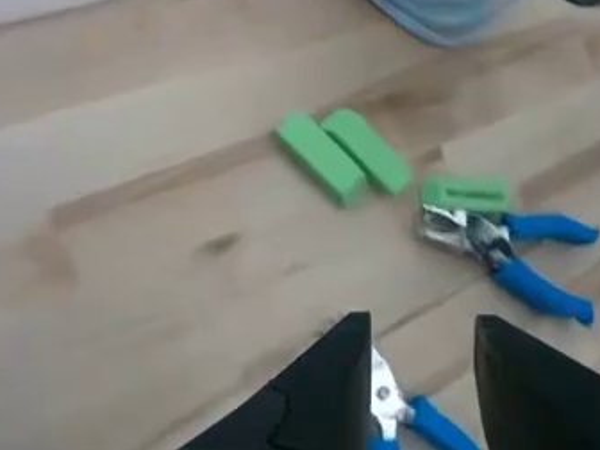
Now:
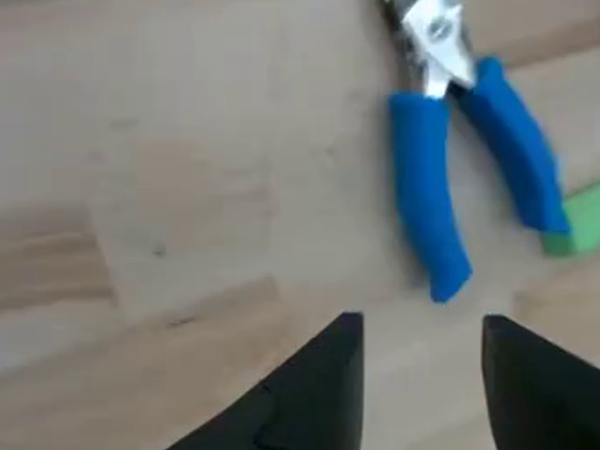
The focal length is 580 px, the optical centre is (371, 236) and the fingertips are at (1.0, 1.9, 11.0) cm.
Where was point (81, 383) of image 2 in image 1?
out of view
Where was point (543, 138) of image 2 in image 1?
[470, 440]
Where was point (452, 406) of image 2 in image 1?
out of view
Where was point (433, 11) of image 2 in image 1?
[376, 383]
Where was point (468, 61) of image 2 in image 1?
[406, 406]
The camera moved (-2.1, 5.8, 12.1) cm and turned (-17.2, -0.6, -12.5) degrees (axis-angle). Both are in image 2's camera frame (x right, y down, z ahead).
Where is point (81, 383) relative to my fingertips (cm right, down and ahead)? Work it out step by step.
Same point in image 1: out of view, so can't triangulate
Estimated depth ≈ 17.3 cm
Right of the camera = (x − centre x) × depth ÷ focal length = (81 − 371) × 17.3 ÷ 580 = -8.7 cm
Down from the camera = (y − centre y) × depth ÷ focal length = (383 − 236) × 17.3 ÷ 580 = 4.4 cm
Offset = (right, down, depth) − fingertips = (-8.7, 4.4, 17.3) − (1.0, 1.9, 11.0) = (-9.7, 2.5, 6.3) cm
Between the fingers? no
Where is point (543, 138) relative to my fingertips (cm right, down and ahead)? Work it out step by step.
Same point in image 1: (470, 440)
Lens distortion: small
Without the rotation = (470, 440) rotated by (17.2, 0.6, 12.5) degrees = (445, 275)
Disparity in y = 275 − 138 = 137 px
Pixels from centre = 275 − 236 = 39 px
Depth = (focal length × move down − pixels from centre × move ahead) ÷ disparity = (580 × 5.8 − 39 × 12.1) ÷ 137 = (3364 − 471.9) ÷ 137 = 2892.1 ÷ 137 = 21.1 cm
Right of the camera = (x − centre x) × depth ÷ focal length = (543 − 371) × 21.1 ÷ 580 = 6.3 cm
Down from the camera = (y − centre y) × depth ÷ focal length = (138 − 236) × 21.1 ÷ 580 = -3.6 cm
Offset = (right, down, depth) − fingertips = (6.3, -3.6, 21.1) − (1.0, 1.9, 11.0) = (5.3, -5.5, 10.1) cm
Between the fingers? no
